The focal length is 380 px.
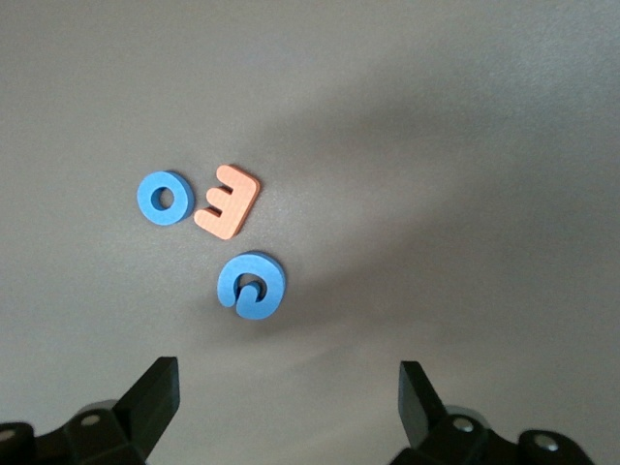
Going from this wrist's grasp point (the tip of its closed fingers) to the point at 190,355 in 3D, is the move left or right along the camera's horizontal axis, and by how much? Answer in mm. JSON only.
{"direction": "left", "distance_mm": 54}

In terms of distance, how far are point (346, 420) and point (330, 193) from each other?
11.7 cm

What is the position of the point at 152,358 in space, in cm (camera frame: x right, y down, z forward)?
(-8.5, 6.5, 19.7)

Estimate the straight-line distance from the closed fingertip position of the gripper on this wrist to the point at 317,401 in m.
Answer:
0.038

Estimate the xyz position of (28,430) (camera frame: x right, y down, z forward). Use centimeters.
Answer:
(-7.8, 5.3, 10.3)

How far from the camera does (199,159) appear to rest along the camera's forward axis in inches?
7.01

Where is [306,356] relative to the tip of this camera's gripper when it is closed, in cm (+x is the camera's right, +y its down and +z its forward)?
(0.7, -0.2, 2.5)

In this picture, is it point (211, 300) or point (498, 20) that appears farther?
point (211, 300)

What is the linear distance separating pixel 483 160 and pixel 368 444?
0.497 feet

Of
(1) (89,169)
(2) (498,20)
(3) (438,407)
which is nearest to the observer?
(3) (438,407)

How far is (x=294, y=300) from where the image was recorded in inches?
7.28

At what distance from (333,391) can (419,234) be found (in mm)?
90

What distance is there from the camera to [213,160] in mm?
177

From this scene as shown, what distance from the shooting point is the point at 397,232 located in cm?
17.5

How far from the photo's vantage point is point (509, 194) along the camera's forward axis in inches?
6.59

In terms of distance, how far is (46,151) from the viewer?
0.603ft

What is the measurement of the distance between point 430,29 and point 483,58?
0.085 feet

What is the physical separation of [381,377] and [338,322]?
0.035m

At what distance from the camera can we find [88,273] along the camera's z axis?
19.2 cm

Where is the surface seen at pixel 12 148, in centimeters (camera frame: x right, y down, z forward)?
(-15.0, -4.4, 18.5)

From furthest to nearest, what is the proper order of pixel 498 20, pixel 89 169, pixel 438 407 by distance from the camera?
1. pixel 89 169
2. pixel 498 20
3. pixel 438 407

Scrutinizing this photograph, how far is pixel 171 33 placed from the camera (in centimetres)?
17.0

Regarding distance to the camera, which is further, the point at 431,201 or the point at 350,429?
the point at 350,429

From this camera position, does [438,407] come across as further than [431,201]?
No

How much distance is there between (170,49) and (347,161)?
0.096 m

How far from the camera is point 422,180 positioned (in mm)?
170

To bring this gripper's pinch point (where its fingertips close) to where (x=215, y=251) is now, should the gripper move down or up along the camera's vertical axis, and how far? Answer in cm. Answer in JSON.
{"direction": "up", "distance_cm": 5.5}
